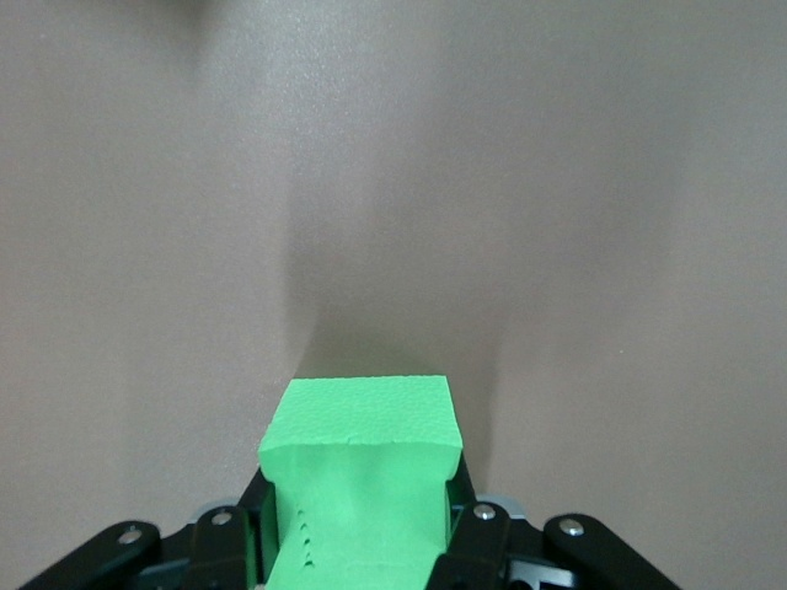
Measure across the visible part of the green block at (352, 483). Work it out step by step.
True size ≈ 4.6 cm
Edges: (273, 483), (445, 483)
Apparent size = 445 - 273 = 172 px
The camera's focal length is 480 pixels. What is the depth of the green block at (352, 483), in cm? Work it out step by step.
Distance from the camera = focal length × true size / apparent size = 480 × 4.6 / 172 = 12.8 cm
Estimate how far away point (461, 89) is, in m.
0.173
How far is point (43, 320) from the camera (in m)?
0.184
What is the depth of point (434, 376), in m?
0.188
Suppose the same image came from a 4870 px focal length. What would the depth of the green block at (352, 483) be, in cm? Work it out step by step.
Distance from the camera = focal length × true size / apparent size = 4870 × 4.6 / 172 = 130.2 cm
